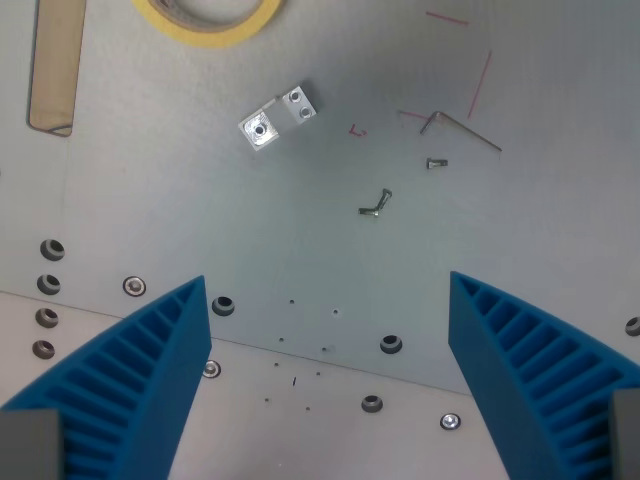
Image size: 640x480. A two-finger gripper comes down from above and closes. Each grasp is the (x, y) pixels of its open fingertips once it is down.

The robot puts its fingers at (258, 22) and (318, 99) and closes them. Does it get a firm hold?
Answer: No

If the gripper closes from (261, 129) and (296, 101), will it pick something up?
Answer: No

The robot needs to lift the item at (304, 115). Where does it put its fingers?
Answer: [[260, 86], [296, 142]]

